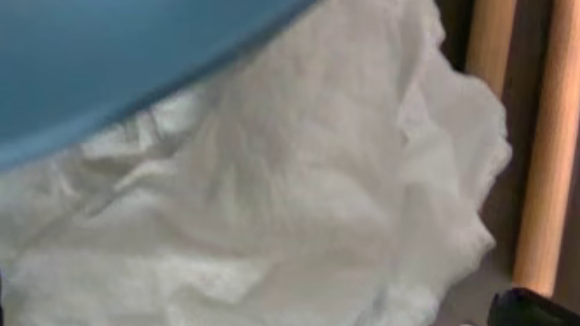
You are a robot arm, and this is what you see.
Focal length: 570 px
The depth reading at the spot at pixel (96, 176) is 0.07 meters.
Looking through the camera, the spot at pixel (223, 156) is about 0.08 meters away.
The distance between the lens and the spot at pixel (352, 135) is 0.08 meters.
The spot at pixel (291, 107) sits 0.08 meters from the camera.
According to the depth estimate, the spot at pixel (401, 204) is 0.09 meters from the camera.
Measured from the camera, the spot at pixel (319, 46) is 0.08 meters away.
